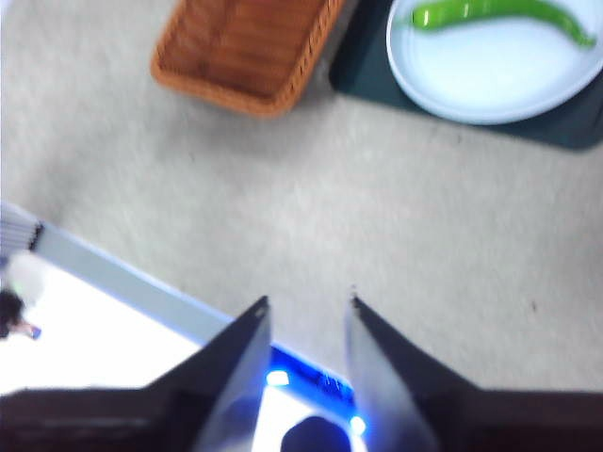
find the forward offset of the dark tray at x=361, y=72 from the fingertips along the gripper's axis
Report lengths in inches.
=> 14 inches
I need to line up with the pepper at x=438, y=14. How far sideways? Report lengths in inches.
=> right 5 inches
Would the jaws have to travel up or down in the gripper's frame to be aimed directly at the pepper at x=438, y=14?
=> up
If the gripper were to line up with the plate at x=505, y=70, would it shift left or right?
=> right
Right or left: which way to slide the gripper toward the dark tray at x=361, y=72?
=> right
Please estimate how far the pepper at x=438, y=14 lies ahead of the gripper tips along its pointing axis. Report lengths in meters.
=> 0.34 meters
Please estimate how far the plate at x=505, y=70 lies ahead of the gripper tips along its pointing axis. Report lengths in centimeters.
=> 30 centimeters
